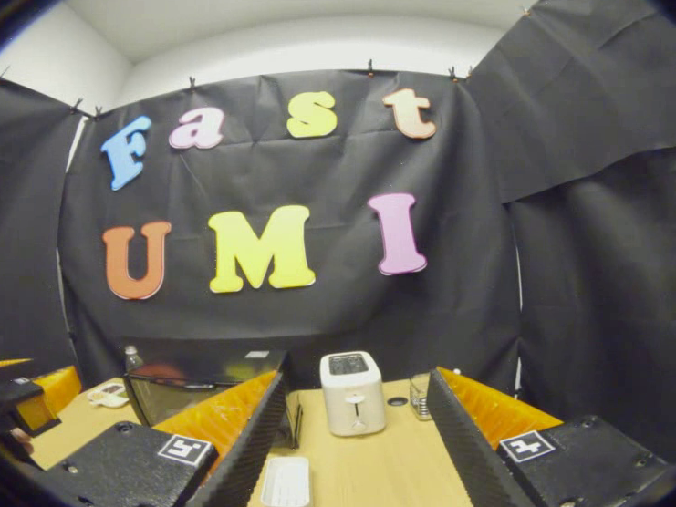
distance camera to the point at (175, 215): 0.956m
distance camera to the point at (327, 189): 1.027m
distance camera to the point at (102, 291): 0.886m
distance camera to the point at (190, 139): 1.010m
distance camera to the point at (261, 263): 0.961m
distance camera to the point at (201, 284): 0.935m
